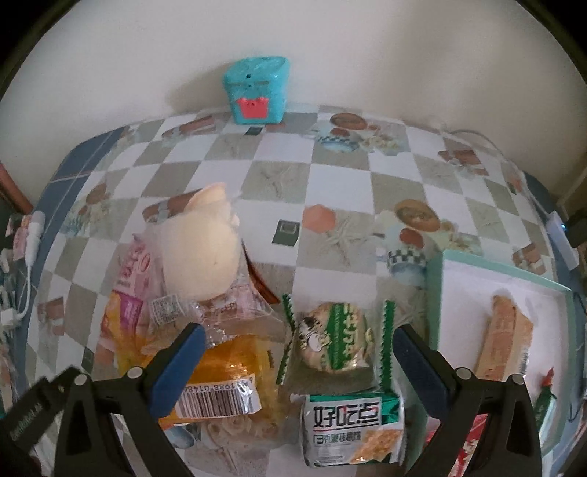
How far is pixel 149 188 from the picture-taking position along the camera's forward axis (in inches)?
8.76

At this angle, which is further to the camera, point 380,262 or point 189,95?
point 189,95

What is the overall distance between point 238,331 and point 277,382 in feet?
0.146

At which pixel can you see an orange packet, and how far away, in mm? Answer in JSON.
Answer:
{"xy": [224, 382], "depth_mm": 103}

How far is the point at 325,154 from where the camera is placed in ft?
0.784

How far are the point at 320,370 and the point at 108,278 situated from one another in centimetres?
21.8

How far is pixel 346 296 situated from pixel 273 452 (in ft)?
0.434

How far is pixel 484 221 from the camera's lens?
0.668 ft

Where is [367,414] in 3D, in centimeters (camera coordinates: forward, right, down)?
(10.8, 4.2, 9.4)

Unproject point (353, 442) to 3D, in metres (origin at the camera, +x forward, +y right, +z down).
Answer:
(0.099, 0.034, 0.110)

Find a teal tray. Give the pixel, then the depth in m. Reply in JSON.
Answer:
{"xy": [437, 294], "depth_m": 0.143}

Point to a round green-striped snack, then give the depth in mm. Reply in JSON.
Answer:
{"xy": [336, 339], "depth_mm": 135}

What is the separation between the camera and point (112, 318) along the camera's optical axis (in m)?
0.122

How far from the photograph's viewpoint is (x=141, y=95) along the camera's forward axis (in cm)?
26.6

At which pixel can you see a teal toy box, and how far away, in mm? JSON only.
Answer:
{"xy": [257, 88], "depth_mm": 212}

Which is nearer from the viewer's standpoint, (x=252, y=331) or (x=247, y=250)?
(x=252, y=331)

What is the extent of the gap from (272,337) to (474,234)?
0.235m

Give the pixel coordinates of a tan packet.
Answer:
(505, 339)

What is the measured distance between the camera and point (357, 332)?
5.37 inches

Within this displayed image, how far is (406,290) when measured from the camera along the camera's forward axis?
170 mm

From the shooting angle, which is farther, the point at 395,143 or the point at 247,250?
the point at 395,143

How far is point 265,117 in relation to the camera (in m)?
0.259

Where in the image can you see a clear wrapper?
(200, 253)
